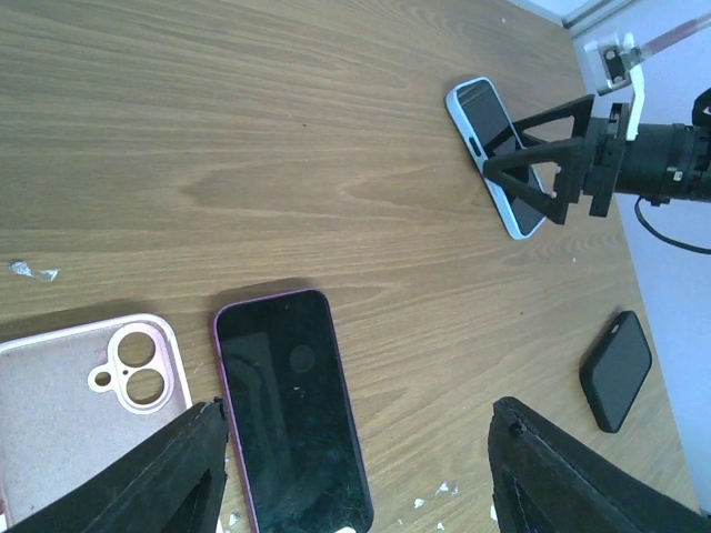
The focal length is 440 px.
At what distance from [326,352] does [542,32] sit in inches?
20.41

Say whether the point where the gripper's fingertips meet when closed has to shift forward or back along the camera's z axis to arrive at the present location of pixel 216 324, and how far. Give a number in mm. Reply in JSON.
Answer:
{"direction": "forward", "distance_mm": 124}

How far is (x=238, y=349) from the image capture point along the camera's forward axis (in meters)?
0.223

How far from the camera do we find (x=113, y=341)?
0.642 ft

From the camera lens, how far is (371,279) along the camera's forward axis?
0.297 metres

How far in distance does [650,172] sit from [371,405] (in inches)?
10.85

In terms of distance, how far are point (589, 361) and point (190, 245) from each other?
1.333 feet

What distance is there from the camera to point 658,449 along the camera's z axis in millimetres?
512

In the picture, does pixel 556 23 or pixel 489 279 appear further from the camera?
pixel 556 23

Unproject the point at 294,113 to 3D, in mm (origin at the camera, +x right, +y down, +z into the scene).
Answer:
(-39, -103, 285)

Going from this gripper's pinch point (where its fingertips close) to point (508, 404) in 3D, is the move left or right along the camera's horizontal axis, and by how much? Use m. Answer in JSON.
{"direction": "right", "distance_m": 0.030}

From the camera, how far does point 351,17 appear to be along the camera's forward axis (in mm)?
336

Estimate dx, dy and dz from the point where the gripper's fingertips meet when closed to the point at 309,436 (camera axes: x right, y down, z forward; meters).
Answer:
(-0.025, 0.057, 0.143)

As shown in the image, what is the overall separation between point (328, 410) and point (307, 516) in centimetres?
5.5

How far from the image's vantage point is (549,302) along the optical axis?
42.9 cm

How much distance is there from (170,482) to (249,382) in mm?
158

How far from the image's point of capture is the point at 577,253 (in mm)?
483

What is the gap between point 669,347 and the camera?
593mm

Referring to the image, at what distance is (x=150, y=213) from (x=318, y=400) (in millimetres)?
134

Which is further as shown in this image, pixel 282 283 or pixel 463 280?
pixel 463 280

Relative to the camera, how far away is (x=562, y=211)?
340mm

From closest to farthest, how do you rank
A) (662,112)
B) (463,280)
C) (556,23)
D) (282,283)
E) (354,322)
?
1. (282,283)
2. (354,322)
3. (463,280)
4. (662,112)
5. (556,23)

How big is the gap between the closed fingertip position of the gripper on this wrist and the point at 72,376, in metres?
0.150

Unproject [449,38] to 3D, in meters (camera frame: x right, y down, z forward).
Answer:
(0.091, -0.222, 0.412)

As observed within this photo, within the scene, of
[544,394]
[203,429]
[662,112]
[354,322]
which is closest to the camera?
[203,429]

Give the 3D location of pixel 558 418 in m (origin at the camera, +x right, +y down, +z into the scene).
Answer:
(0.189, 0.136, 0.399)

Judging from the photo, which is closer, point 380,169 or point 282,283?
point 282,283
